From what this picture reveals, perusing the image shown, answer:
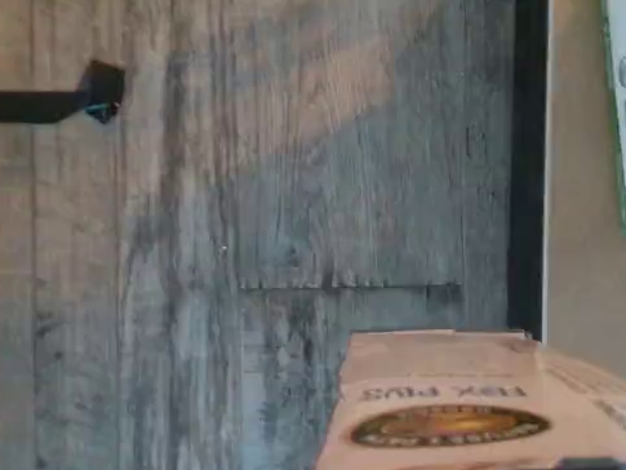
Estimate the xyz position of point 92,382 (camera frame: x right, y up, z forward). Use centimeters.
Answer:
(-12.7, -8.5, 45.1)

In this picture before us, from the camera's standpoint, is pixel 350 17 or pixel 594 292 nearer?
pixel 594 292

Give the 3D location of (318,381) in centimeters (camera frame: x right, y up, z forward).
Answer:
(0.3, -8.6, 45.2)

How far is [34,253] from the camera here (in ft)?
1.50

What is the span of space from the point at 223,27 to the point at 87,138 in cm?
10.2

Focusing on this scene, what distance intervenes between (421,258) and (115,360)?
187mm

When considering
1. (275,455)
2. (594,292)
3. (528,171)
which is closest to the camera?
(594,292)

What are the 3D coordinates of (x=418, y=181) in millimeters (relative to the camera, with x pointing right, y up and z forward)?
(62, 32, 458)

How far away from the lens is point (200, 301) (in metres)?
0.45

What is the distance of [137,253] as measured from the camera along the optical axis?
1.494 ft

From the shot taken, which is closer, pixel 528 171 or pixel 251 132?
pixel 528 171

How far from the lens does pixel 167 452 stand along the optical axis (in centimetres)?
44.9

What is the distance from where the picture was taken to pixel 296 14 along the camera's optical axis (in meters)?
0.46

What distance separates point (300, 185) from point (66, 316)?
154 mm

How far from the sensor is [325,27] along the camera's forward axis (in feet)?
1.52

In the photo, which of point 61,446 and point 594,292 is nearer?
point 594,292

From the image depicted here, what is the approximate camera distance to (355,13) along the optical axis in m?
0.46

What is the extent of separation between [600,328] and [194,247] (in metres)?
0.23

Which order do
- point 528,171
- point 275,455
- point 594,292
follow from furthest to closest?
point 275,455 > point 528,171 > point 594,292

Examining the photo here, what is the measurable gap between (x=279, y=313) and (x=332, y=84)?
0.14m

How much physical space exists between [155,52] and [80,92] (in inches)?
1.92

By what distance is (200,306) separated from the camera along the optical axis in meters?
0.45

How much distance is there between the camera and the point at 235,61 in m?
0.46
